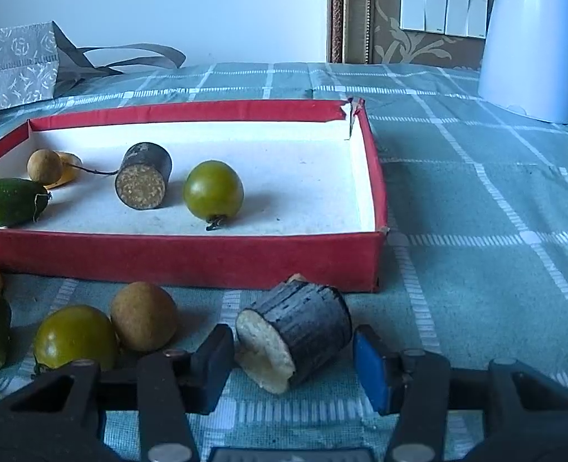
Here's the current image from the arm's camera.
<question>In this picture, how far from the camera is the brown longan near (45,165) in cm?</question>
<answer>Roughly 27.2 cm.</answer>
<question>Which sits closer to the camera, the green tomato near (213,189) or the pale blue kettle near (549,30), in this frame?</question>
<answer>The green tomato.</answer>
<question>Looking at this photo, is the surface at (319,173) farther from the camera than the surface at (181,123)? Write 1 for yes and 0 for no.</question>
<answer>0</answer>
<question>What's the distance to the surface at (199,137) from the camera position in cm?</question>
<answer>Roughly 34.2 cm.</answer>
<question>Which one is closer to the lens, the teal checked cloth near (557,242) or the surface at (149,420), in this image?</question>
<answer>The surface at (149,420).</answer>
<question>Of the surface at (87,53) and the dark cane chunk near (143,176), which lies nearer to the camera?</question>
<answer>The dark cane chunk near (143,176).</answer>
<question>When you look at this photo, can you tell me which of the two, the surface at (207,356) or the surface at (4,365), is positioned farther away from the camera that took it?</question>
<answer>The surface at (4,365).</answer>
